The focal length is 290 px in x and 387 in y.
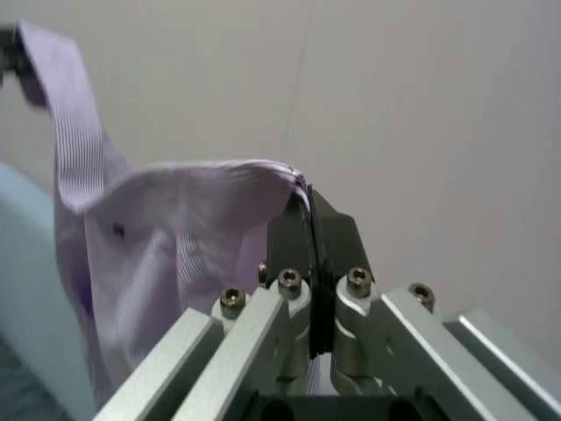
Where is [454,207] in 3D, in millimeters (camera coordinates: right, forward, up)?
(325, 520, 7)

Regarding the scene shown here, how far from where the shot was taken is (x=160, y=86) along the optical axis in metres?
0.797

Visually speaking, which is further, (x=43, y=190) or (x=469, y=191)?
(x=43, y=190)

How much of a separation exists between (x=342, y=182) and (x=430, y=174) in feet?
0.548

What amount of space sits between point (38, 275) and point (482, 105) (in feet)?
4.091

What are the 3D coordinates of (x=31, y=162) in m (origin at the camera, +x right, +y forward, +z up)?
(-0.982, 1.129, 0.149)

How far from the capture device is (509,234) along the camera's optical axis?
48.8 cm

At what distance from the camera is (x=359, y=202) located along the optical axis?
1.946ft

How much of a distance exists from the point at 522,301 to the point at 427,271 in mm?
151

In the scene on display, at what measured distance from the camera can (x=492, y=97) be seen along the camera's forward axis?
18.88 inches

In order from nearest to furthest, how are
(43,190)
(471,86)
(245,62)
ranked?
1. (471,86)
2. (245,62)
3. (43,190)

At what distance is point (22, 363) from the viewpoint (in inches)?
36.18

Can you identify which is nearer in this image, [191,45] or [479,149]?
[479,149]

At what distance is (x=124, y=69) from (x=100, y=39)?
0.429 feet

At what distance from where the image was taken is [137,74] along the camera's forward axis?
834 mm

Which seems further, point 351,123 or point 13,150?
point 13,150

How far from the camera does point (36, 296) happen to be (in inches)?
36.33

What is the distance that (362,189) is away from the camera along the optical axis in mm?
589

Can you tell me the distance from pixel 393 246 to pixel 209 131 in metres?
0.491

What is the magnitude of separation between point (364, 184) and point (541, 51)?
0.314 meters

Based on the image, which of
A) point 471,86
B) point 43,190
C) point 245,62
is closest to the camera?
point 471,86

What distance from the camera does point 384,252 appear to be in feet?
1.906

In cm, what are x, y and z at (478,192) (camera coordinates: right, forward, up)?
(35.6, 50.2, 2.7)
